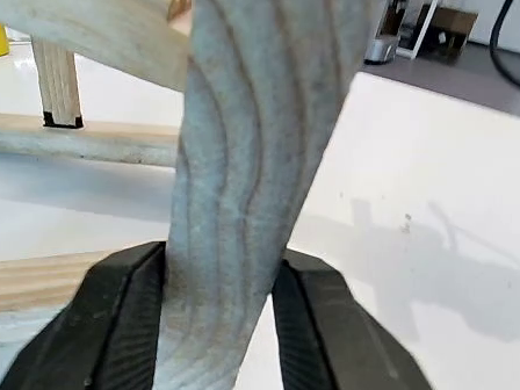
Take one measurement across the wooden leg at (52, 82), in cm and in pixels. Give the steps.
Actual size ≈ 2.9 cm
Edges: (39, 85), (76, 79)
Size in the image = √((76 - 39)² + (85 - 79)²) = 37 px
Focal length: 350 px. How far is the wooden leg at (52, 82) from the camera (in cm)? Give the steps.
Distance = focal length × actual size / size in the image = 350 × 2.9 / 37 = 27.4 cm
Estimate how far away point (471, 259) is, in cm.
27.3
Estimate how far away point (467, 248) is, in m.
0.283
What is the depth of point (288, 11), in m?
0.059
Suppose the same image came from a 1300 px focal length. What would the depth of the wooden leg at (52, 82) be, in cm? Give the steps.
Distance = focal length × actual size / size in the image = 1300 × 2.9 / 37 = 101.9 cm
